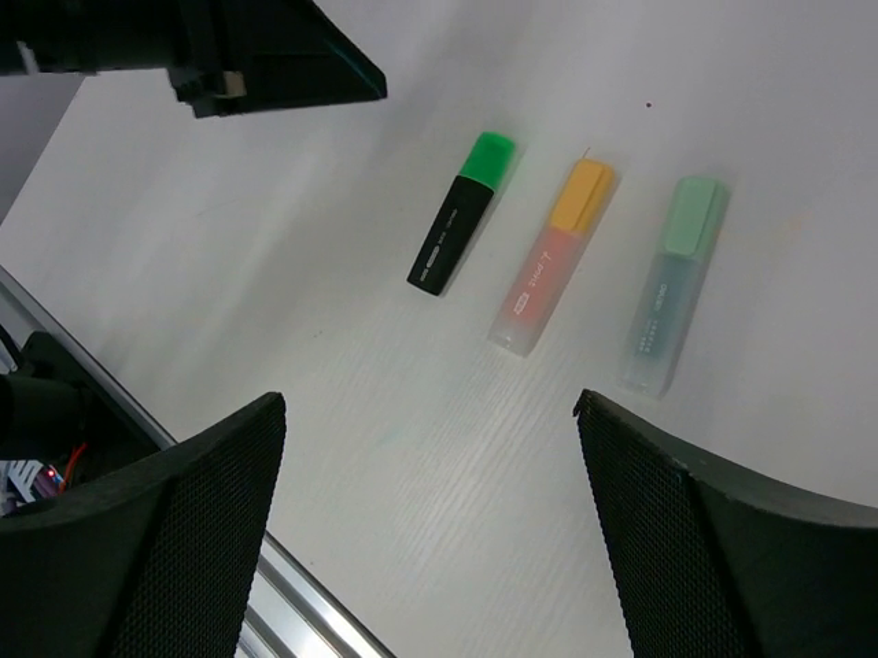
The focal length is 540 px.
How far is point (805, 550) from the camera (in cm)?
5.9
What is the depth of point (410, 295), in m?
0.34
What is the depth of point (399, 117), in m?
0.38
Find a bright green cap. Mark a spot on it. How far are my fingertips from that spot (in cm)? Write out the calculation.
Where the fingertips would meet: at (429, 405), depth ≈ 14.9 cm
Bright green cap: at (489, 158), depth ≈ 32.7 cm
Ahead = object depth - fingertip depth = 32.7 - 14.9 = 17.8 cm
Right of the fingertips ≈ 3.4 cm
Down from the fingertips ≈ -12.6 cm
Distance = √(ahead² + right² + down²) = √(17.8² + 3.4² + (-12.6)²) = 22.1 cm
